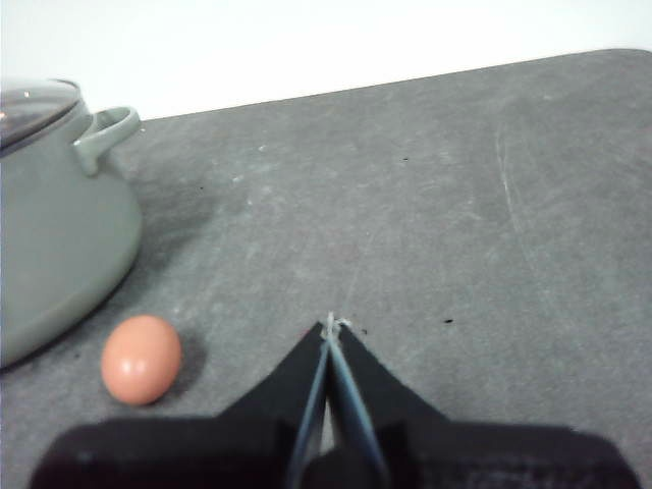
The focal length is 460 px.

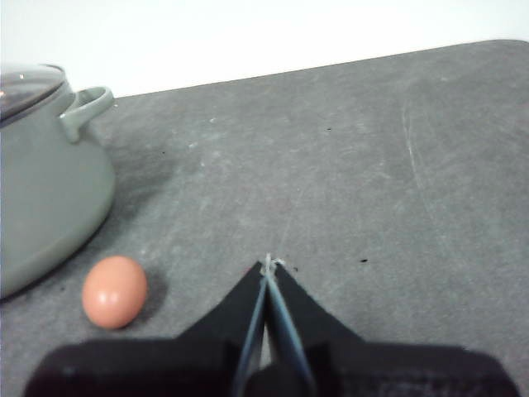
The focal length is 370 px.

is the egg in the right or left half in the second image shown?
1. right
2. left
2
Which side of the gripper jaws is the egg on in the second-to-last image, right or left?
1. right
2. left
2
